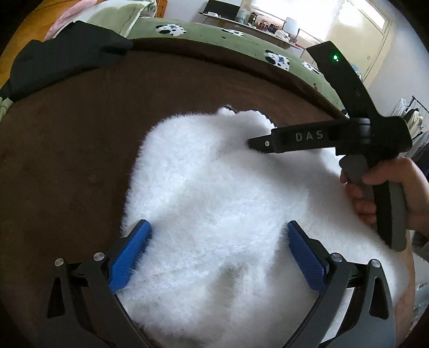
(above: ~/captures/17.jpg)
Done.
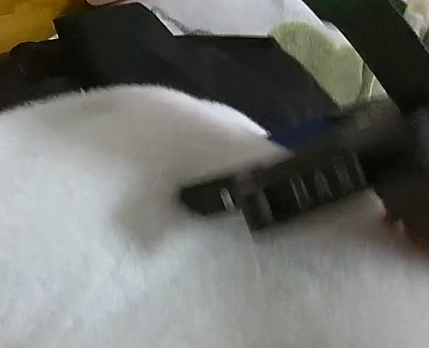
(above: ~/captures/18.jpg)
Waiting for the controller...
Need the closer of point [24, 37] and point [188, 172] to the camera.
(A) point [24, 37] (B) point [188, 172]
(B)
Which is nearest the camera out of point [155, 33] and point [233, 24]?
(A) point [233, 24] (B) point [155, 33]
(B)
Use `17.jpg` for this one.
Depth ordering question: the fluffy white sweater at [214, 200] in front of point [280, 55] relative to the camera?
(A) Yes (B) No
(A)
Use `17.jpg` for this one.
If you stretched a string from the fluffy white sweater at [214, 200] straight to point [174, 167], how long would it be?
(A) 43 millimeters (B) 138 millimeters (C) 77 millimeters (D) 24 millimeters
(A)
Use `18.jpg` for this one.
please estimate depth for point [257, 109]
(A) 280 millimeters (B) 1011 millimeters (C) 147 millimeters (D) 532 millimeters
(D)
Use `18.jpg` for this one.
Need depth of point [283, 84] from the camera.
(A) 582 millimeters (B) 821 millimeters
(A)
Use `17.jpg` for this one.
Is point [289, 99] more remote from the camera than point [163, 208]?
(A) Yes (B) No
(A)
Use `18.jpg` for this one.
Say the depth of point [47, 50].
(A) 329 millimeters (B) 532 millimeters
(B)
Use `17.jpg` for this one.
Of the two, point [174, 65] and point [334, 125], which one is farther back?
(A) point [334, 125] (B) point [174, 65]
(B)
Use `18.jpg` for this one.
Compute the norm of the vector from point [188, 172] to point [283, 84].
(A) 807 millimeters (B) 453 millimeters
(B)
